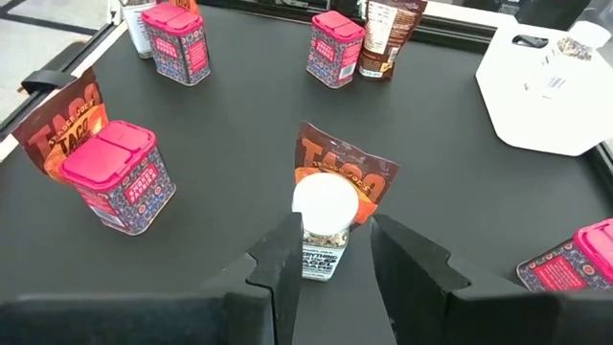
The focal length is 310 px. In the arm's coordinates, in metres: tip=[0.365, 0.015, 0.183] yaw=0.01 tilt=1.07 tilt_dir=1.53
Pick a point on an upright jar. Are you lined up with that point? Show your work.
Upright jar: at (324, 225)
Spot straight below the gripper: below the image
Offset right in the image ≈ 0.007 m
Offset up in the image ≈ 0.050 m
Image right, in the arm's axes = (cos(yaw), sin(yaw)) = (cos(0.01), sin(0.01)) = (1.000, 0.010)
Image up, in the arm's axes = (-sin(yaw), cos(yaw)) = (-0.010, 1.000)
Move = offset right · image right + offset up · image up = 0.007 · (1.000, 0.010) + 0.050 · (-0.010, 1.000) = (0.007, 0.050) m
Target = tip + move = (0.365, 0.015) + (0.007, 0.050) = (0.372, 0.065) m
Length of the move = √(0.007² + 0.050²) = 0.050 m
Lined up (within 0.02 m)? 0.050 ≥ 0.02, so no
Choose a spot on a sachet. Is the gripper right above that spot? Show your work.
Sachet: at (347, 172)
Spot straight below the gripper: below the image
Offset right in the image ≈ 0.026 m
Offset up in the image ≈ 0.096 m
Image right, in the arm's axes = (cos(yaw), sin(yaw)) = (cos(0.01), sin(0.01)) = (1.000, 0.010)
Image up, in the arm's axes = (-sin(yaw), cos(yaw)) = (-0.010, 1.000)
Move = offset right · image right + offset up · image up = 0.026 · (1.000, 0.010) + 0.096 · (-0.010, 1.000) = (0.025, 0.096) m
Target = tip + move = (0.365, 0.015) + (0.025, 0.096) = (0.390, 0.111) m
Length of the move = √(0.025² + 0.096²) = 0.099 m
Lined up (within 0.02 m)? 0.099 ≥ 0.02, so no
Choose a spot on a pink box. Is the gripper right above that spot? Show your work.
Pink box: at (114, 176)
Spot straight below the gripper: below the image
Offset right in the image ≈ -0.150 m
Offset up in the image ≈ 0.095 m
Image right, in the arm's axes = (cos(yaw), sin(yaw)) = (cos(0.01), sin(0.01)) = (1.000, 0.010)
Image up, in the arm's axes = (-sin(yaw), cos(yaw)) = (-0.010, 1.000)
Move = offset right · image right + offset up · image up = -0.150 · (1.000, 0.010) + 0.095 · (-0.010, 1.000) = (-0.151, 0.093) m
Target = tip + move = (0.365, 0.015) + (-0.151, 0.093) = (0.214, 0.108) m
Length of the move = √((-0.151)² + 0.093²) = 0.177 m
Lined up (within 0.02 m)? 0.177 ≥ 0.02, so no
